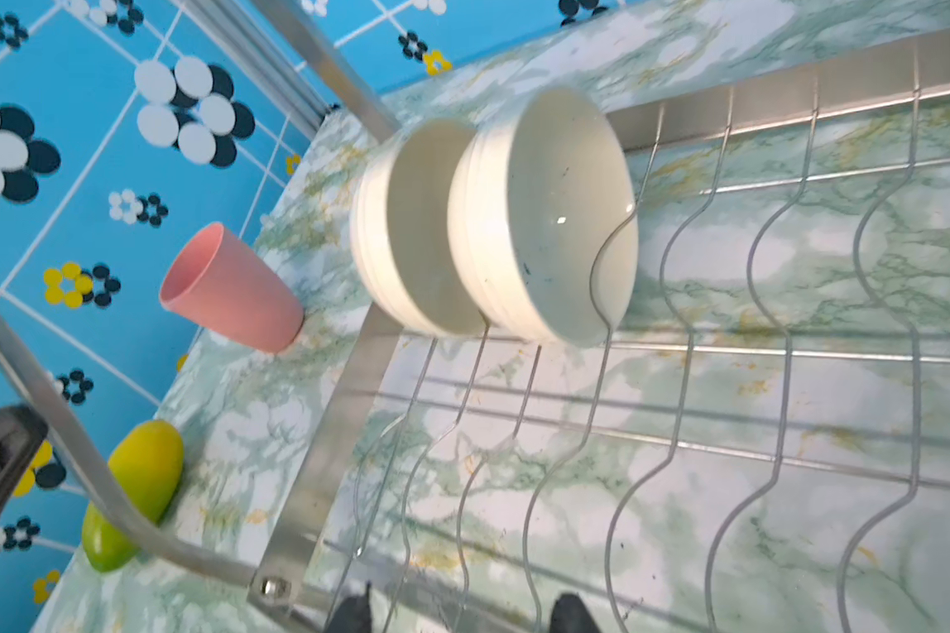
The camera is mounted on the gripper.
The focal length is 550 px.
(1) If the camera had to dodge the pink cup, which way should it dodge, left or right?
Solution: right
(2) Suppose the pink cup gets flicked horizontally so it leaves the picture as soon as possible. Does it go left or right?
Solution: left
